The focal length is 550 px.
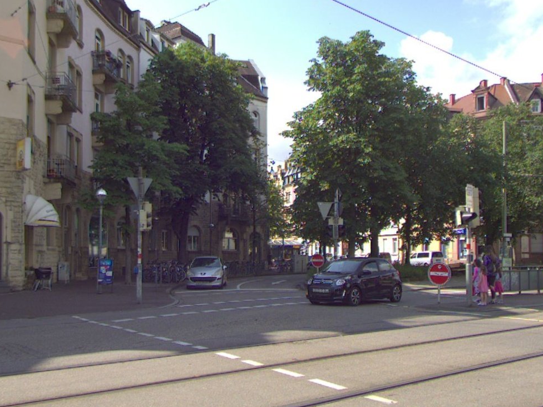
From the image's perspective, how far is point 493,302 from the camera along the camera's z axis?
16206 millimetres

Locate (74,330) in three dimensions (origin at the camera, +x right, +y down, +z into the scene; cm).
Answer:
(-383, 237, 1017)

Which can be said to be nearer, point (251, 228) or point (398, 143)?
point (398, 143)

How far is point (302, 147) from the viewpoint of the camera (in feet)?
97.6

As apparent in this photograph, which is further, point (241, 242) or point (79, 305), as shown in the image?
point (241, 242)

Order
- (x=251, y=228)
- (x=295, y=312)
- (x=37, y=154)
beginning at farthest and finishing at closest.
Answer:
(x=251, y=228)
(x=37, y=154)
(x=295, y=312)

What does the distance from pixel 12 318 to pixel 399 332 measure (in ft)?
28.1

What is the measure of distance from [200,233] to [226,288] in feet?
76.2

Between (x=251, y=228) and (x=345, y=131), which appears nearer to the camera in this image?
(x=345, y=131)

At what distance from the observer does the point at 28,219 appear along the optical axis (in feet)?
62.5

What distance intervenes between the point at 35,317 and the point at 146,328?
385cm

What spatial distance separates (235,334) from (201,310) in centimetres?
418

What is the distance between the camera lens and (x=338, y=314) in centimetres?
1303

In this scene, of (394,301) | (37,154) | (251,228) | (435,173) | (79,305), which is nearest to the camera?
(79,305)

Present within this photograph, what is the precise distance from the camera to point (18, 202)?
1845 cm

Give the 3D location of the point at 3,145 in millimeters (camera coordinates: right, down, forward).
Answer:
(-9331, -1968, 18232)

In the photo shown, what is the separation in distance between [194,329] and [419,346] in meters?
4.03

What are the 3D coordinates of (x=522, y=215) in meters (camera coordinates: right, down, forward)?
(18.91, 0.97, 44.73)

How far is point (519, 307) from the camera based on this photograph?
1533 cm

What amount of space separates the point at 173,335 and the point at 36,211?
12.0m

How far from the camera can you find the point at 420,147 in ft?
113

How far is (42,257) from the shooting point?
2222 centimetres

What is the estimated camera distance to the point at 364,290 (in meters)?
17.3
